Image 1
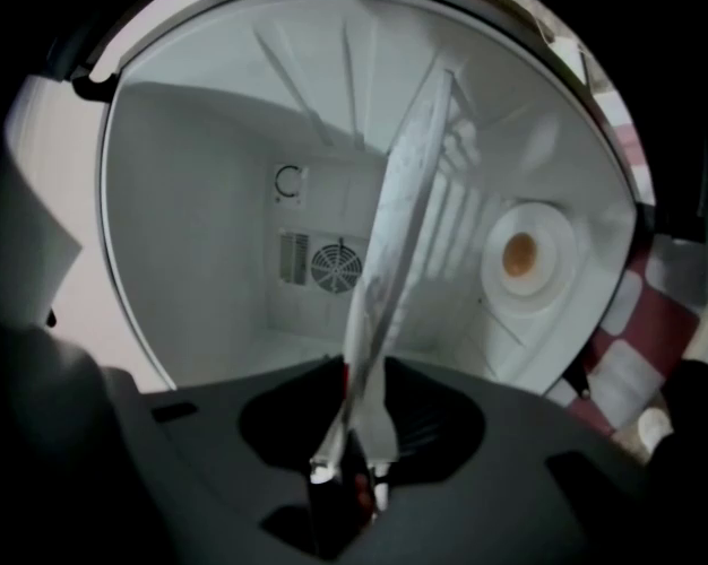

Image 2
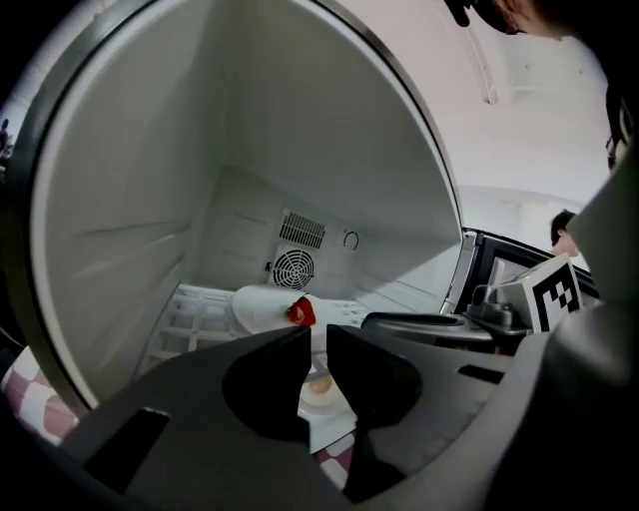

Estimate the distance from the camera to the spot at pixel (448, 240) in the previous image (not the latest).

The spot at pixel (448, 240) in the previous image (not the latest) has a depth from the camera of 0.246 m.

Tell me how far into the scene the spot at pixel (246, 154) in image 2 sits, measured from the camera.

The distance between the lens and the spot at pixel (246, 154) in image 2 is 0.147 m.

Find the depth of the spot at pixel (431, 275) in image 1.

The depth of the spot at pixel (431, 275) in image 1 is 0.272 m.

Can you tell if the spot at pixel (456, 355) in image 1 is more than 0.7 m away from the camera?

Nope.

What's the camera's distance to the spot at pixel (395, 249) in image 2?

From where the picture was taken, the spot at pixel (395, 249) in image 2 is about 0.295 m away.

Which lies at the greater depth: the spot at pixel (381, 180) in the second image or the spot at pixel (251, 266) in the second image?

Of the spot at pixel (381, 180) in the second image and the spot at pixel (251, 266) in the second image, the camera is farther from the spot at pixel (251, 266) in the second image.

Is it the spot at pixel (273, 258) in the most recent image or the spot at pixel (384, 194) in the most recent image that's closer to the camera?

Of the spot at pixel (273, 258) in the most recent image and the spot at pixel (384, 194) in the most recent image, the lower depth value goes to the spot at pixel (384, 194) in the most recent image.

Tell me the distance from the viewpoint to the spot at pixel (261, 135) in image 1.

Judging by eye, the spot at pixel (261, 135) in image 1 is 0.140 m from the camera.

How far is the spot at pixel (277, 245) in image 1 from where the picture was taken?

The spot at pixel (277, 245) in image 1 appears at a camera distance of 0.256 m.

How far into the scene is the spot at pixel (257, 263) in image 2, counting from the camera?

The camera is separated from the spot at pixel (257, 263) in image 2 by 0.229 m.

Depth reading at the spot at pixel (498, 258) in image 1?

The spot at pixel (498, 258) in image 1 lies at roughly 0.195 m from the camera.

